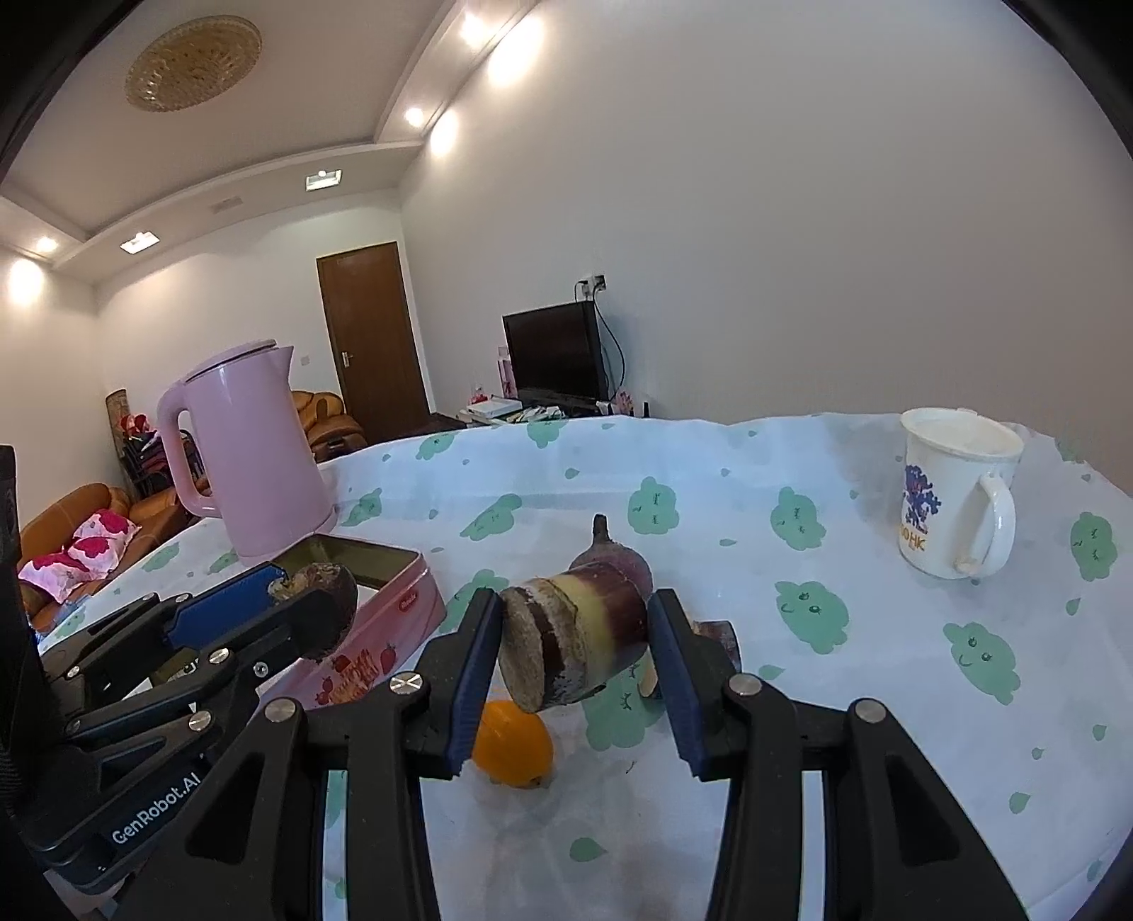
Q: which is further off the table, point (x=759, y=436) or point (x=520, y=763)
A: point (x=759, y=436)
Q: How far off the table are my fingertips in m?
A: 0.089
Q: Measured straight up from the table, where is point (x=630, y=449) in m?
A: 0.043
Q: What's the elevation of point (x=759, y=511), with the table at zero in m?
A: 0.000
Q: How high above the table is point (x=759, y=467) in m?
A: 0.032
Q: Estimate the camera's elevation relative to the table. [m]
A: 0.173
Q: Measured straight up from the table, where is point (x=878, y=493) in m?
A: 0.016
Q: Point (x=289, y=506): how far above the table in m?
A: 0.046
